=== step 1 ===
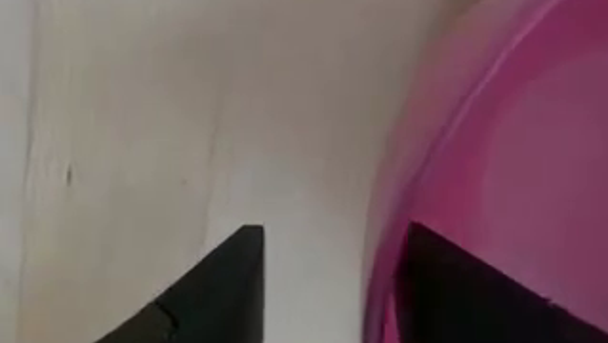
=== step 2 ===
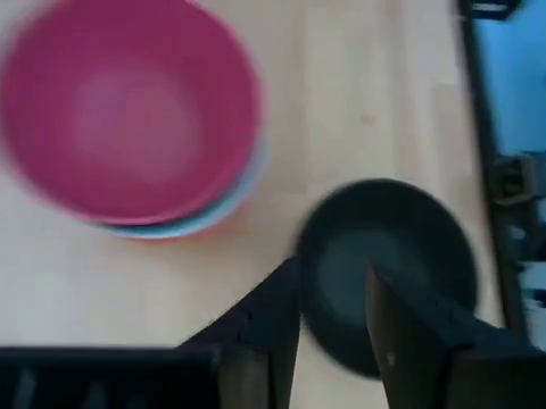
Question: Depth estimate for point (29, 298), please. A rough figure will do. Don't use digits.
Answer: three hundred twenty-one millimetres

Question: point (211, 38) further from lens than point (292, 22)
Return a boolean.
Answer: false

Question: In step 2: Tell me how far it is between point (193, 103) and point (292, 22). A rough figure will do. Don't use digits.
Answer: two hundred thirty-five millimetres

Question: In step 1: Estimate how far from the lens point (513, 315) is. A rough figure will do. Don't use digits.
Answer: seventy millimetres

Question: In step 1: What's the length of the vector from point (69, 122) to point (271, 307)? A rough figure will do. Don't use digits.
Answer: seventy-nine millimetres

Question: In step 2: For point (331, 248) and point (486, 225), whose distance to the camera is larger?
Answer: point (486, 225)

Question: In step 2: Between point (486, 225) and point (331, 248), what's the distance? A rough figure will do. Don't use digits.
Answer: one hundred eighty-eight millimetres

